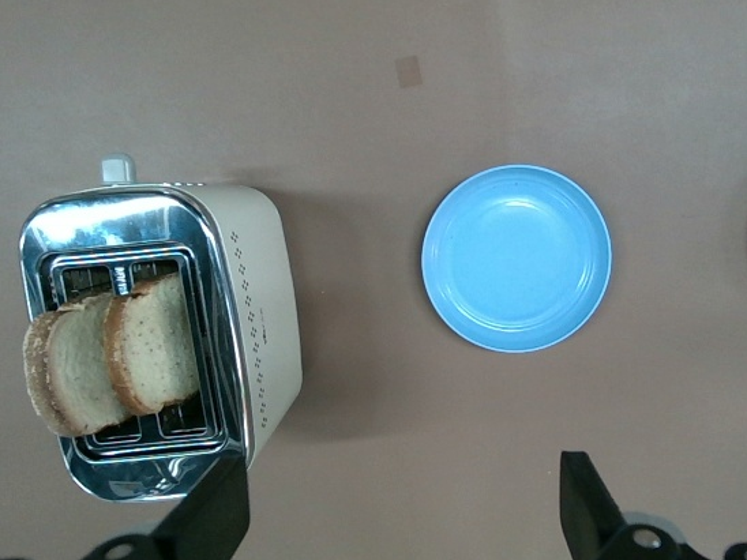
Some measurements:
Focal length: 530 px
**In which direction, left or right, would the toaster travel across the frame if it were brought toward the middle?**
right

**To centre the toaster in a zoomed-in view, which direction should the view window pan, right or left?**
left

